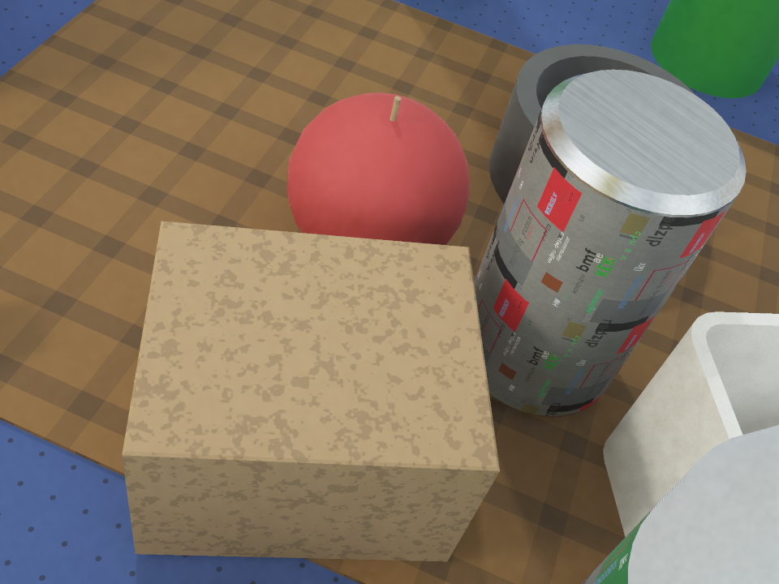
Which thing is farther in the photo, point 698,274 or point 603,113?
point 698,274

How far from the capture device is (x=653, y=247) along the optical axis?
0.850 ft

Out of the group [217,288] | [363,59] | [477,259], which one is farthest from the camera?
[363,59]

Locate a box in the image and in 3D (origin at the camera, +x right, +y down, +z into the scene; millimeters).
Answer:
[307, 398], at (-23, 31, 247)

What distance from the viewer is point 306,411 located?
244 mm

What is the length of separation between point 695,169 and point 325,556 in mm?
170

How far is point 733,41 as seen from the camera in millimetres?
479

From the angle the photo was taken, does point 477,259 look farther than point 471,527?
Yes

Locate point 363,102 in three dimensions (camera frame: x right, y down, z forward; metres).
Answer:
(-0.010, -0.074, 0.336)

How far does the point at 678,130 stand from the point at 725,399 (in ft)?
0.275

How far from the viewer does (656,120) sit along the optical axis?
0.269 metres

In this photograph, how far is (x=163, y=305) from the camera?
258 millimetres

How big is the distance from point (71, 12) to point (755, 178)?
372mm

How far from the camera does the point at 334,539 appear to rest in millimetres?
276

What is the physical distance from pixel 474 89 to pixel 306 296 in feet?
0.777

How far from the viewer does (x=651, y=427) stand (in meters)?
0.297

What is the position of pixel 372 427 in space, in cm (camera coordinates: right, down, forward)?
(-0.5, 3.9, 24.4)

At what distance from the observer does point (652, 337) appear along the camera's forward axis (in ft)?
1.233
